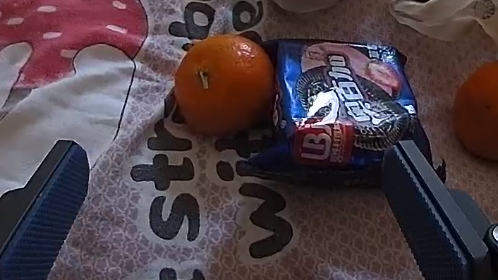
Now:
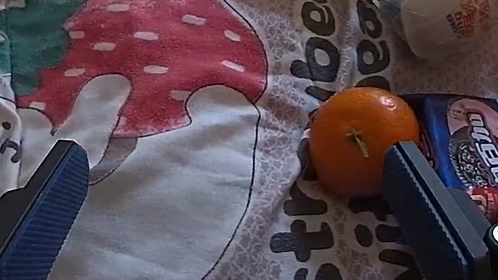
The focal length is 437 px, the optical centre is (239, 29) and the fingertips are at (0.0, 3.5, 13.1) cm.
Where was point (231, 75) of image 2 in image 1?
[113, 36]
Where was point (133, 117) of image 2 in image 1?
[30, 73]
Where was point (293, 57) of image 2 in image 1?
[172, 19]
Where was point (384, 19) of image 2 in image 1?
out of view
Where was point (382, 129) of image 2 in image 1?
[229, 67]
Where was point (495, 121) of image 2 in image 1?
[361, 62]
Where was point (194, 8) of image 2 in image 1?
out of view
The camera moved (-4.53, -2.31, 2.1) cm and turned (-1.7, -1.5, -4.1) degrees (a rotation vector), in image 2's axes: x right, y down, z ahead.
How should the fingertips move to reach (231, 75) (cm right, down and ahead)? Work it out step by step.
Match in image 1: (113, 36)
Lens distortion: small
Without the rotation = (113, 36) rotated by (1.7, 1.5, 4.1) degrees = (126, 14)
Parallax in x = 126 - 231 = -105 px
Pixels from centre = 126 - 239 = -113 px
Depth = (focal length × move right - pixels from centre × move ahead) / parallax = (437 × (-4.53) - (-113) × 2.1) / (-105) = (-1979.61 - (-237.3)) / (-105) = -1742.31 / (-105) = 16.6 cm
Right of the camera = (x - centre x) × depth / focal length = (231 - 239) × 16.6 / 437 = -0.3 cm
Down from the camera = (y - centre y) × depth / focal length = (75 - 29) × 16.6 / 437 = 1.7 cm
Offset = (right, down, depth) - fingertips = (-0.3, 1.7, 16.6) - (0.0, 3.5, 13.1) = (-0.3, -1.8, 3.5) cm
Between the fingers? no
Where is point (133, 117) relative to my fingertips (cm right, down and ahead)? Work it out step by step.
Match in image 1: (30, 73)
Lens distortion: too large to triangulate
Estimated depth ≈ 14.5 cm
Right of the camera = (x - centre x) × depth / focal length = (133 - 239) × 14.5 / 437 = -3.5 cm
Down from the camera = (y - centre y) × depth / focal length = (117 - 29) × 14.5 / 437 = 2.9 cm
Offset = (right, down, depth) - fingertips = (-3.5, 2.9, 14.5) - (0.0, 3.5, 13.1) = (-3.5, -0.6, 1.4) cm
Between the fingers? no
